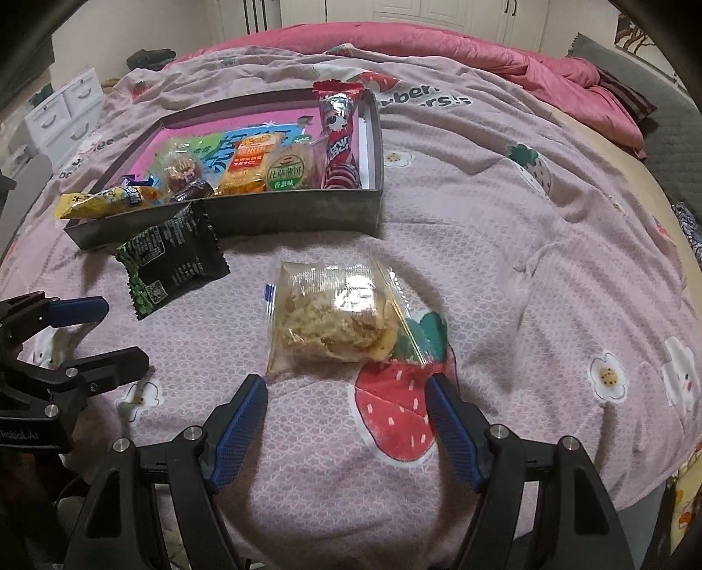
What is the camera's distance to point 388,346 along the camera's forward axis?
11.4 cm

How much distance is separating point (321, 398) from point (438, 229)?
0.381 ft

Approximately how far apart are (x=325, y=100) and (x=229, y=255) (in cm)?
13.1

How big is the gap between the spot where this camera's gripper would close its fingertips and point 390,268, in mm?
64

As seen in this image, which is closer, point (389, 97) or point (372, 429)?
point (372, 429)

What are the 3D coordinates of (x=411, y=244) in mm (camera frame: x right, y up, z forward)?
(37, 36, 153)

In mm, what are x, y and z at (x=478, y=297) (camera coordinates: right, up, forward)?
(61, 5, 115)

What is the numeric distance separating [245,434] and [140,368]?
0.079 metres

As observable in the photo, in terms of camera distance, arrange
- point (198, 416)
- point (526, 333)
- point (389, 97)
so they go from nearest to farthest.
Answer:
point (198, 416) → point (526, 333) → point (389, 97)

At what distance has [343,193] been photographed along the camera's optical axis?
14.3 centimetres

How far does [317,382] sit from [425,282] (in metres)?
0.070

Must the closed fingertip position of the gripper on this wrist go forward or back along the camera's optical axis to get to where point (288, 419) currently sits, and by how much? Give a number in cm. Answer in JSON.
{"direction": "back", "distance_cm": 1.8}

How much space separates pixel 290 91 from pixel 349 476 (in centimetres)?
38.0

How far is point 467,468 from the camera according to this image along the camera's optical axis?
65 mm

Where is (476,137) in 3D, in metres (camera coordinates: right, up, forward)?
(0.137, 0.180, 0.222)

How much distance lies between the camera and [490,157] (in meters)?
0.209

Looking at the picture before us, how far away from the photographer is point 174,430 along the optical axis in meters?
0.105

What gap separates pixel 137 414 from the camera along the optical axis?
107 mm

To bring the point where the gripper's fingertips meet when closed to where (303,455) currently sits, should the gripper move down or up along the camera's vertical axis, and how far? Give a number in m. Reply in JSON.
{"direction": "down", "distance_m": 0.026}

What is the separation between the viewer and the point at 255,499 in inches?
3.36

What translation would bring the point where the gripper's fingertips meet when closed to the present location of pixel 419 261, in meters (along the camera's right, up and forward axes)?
(0.037, 0.061, 0.010)

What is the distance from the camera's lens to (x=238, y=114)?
268 mm

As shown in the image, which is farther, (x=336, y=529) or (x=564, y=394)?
(x=564, y=394)

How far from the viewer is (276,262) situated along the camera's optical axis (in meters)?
0.157

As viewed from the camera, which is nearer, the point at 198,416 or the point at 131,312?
the point at 198,416

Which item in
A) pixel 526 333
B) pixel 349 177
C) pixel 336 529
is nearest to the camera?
pixel 336 529

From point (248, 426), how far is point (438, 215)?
0.528 feet
